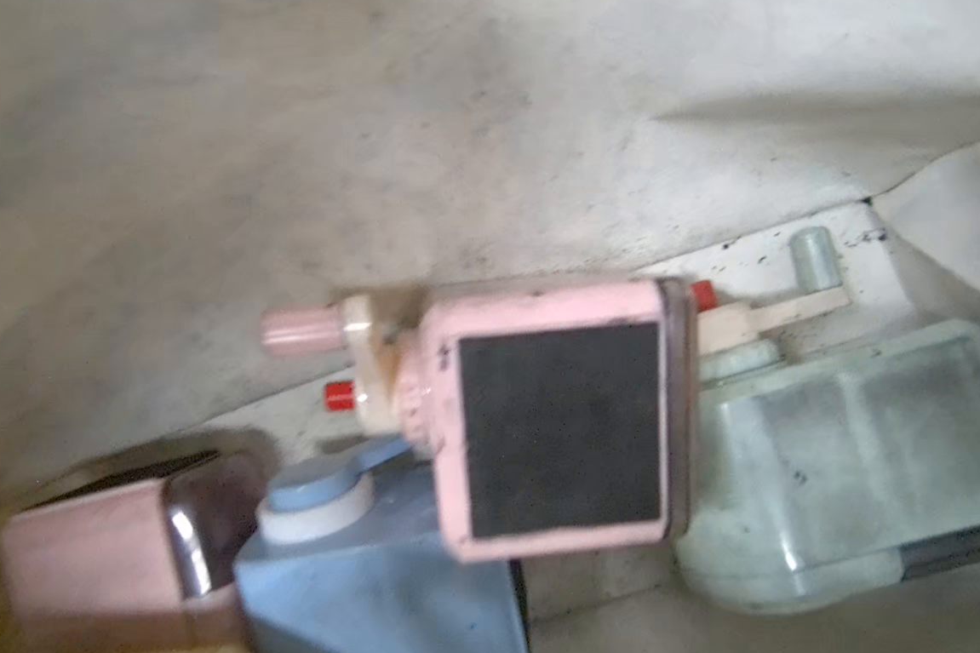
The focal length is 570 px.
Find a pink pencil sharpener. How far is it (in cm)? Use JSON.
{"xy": [539, 388], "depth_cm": 12.4}
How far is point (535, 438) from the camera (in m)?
0.13
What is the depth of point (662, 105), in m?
0.13
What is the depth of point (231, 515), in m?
0.18
